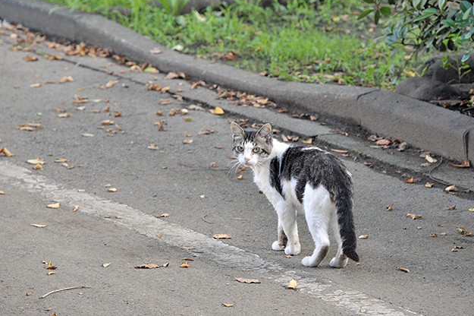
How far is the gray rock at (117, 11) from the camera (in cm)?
2060.9
